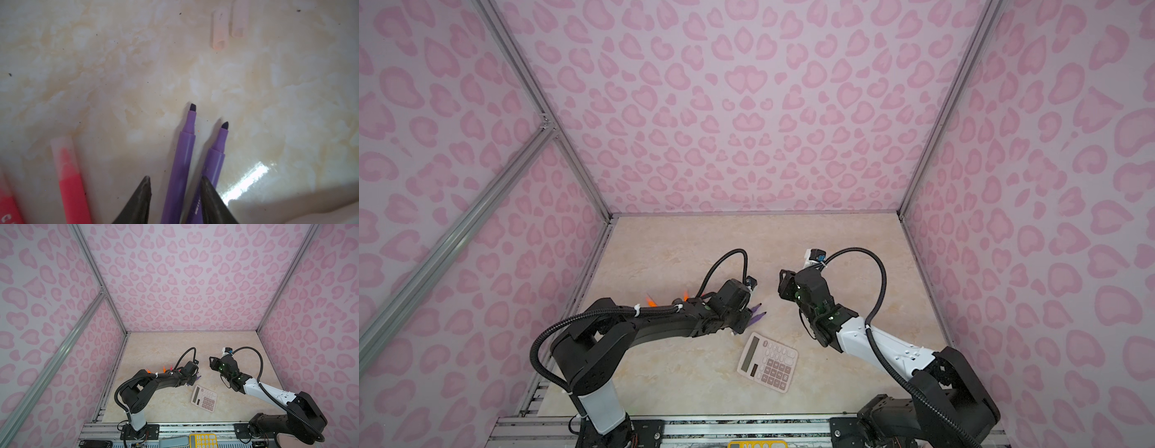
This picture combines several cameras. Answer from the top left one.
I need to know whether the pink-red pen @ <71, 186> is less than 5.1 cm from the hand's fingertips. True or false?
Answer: false
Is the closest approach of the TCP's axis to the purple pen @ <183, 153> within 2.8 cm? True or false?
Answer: true
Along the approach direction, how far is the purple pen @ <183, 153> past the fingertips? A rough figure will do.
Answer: roughly 0.02 m
